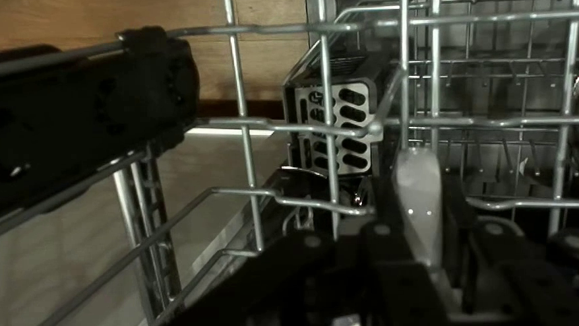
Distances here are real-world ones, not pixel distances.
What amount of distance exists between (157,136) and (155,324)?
0.09 m

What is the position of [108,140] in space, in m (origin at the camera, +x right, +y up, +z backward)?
(-0.073, 0.009, -0.203)

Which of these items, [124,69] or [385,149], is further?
[385,149]

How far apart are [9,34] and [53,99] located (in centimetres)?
104.6

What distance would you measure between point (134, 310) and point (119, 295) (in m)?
0.03

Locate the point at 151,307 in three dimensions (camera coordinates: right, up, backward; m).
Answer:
(-0.073, -0.076, -0.262)

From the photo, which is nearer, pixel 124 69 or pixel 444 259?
pixel 444 259

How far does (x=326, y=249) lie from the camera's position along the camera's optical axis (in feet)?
0.39

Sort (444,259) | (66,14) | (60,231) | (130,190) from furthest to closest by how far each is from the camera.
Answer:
(66,14)
(60,231)
(130,190)
(444,259)

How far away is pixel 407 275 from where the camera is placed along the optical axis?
10.0 cm

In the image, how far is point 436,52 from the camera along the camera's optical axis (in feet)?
0.74

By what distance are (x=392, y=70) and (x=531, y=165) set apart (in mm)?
222

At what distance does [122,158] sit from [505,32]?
525 millimetres

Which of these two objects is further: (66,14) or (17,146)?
(66,14)

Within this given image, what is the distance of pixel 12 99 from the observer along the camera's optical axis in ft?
0.53

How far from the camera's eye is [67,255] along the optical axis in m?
0.47

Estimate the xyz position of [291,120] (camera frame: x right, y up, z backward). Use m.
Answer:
(0.002, 0.040, -0.461)

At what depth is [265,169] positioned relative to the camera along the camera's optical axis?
2.024 ft

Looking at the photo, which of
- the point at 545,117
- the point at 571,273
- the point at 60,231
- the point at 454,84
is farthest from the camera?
the point at 454,84

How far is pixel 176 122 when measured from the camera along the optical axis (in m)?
0.25

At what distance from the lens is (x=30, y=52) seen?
0.559 feet

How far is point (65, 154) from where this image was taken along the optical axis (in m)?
0.18

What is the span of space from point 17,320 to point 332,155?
0.966 ft
